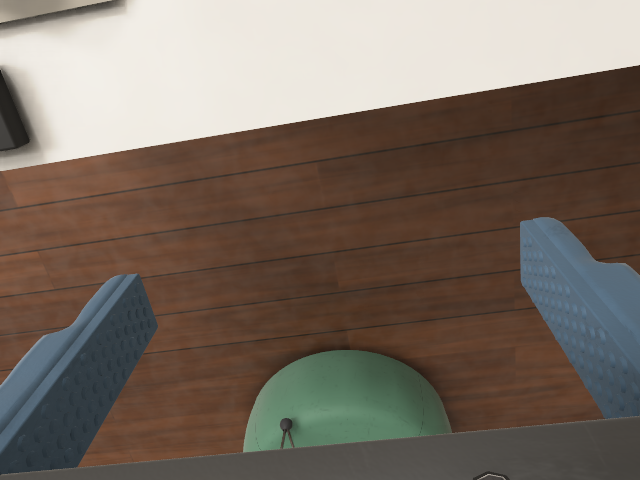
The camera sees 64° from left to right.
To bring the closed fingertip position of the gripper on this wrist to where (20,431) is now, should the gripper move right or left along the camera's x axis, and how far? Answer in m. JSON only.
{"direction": "left", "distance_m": 0.059}

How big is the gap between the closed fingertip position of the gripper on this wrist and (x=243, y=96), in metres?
0.195

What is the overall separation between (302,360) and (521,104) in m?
0.774

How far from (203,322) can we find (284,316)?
8.12 inches

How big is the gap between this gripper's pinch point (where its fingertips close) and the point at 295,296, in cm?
109.8

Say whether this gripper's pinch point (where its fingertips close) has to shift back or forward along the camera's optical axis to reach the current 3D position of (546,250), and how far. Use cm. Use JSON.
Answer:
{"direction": "back", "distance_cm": 2.8}

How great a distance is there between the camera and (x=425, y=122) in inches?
41.27

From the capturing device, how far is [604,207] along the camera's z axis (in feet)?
3.642

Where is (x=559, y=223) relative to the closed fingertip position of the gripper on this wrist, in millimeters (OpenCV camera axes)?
(61, -15, -17)

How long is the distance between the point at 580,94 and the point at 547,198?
0.220 meters

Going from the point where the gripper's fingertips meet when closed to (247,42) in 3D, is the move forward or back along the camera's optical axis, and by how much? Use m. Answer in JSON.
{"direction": "forward", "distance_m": 0.147}

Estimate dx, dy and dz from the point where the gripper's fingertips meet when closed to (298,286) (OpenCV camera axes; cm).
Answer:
(-5.4, 10.0, 107.7)

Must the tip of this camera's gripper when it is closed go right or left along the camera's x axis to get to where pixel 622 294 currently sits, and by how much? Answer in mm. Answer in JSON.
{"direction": "right", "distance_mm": 58}

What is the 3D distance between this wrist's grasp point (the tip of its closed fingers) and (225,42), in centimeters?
20.3

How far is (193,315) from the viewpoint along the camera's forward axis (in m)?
1.278

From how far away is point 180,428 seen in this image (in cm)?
144.6

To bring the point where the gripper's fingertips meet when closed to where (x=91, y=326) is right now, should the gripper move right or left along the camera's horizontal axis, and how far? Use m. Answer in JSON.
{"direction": "left", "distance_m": 0.060}

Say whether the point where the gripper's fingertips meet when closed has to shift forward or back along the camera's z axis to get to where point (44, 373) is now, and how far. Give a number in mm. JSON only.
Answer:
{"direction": "back", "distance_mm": 40}

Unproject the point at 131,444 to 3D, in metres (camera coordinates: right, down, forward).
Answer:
(-0.545, 0.591, 1.482)

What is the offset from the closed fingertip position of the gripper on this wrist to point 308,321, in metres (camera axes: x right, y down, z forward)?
(-0.031, 0.191, 1.119)
